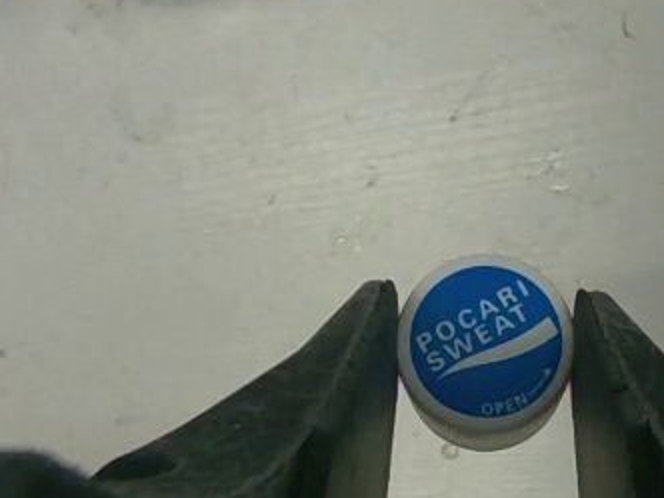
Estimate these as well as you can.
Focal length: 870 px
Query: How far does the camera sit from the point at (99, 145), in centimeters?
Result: 33.7 centimeters from the camera.
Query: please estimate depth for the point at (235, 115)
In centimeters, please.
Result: 32.0 centimeters, roughly.
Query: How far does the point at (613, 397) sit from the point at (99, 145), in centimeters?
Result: Estimated: 27.4 centimeters.
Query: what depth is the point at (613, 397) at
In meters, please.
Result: 0.095 meters, roughly.
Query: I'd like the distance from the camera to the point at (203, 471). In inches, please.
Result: Roughly 3.0 inches from the viewpoint.
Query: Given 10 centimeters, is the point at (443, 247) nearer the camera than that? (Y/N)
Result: N
